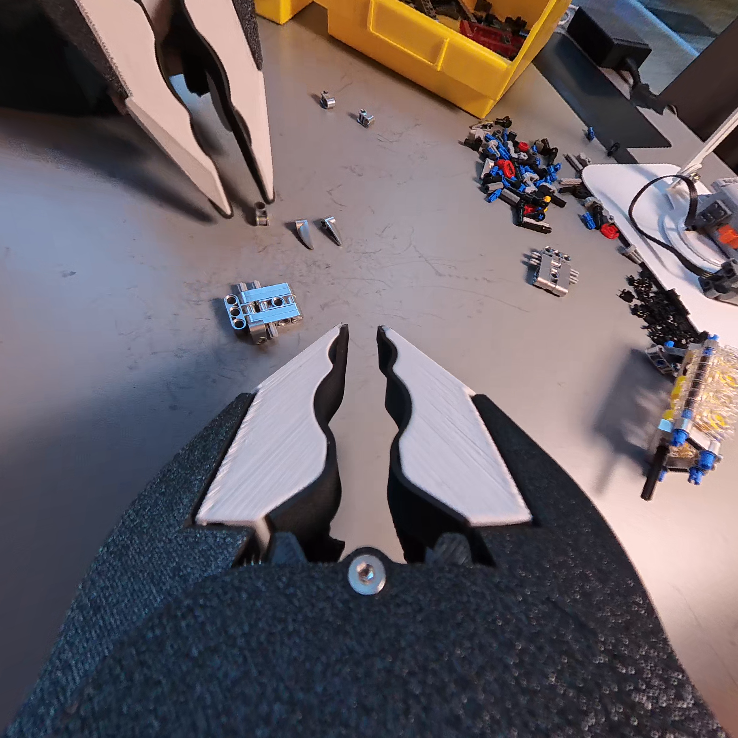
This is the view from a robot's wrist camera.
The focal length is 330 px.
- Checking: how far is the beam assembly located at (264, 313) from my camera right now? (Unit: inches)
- 7.2 inches.
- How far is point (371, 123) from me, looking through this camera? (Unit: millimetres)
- 286 millimetres.
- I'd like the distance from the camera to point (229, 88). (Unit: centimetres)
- 17.4 centimetres.
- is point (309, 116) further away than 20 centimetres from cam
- Yes.
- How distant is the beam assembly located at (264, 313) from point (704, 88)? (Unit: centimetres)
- 243.3 centimetres.
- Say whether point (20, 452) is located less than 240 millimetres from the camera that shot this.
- Yes.
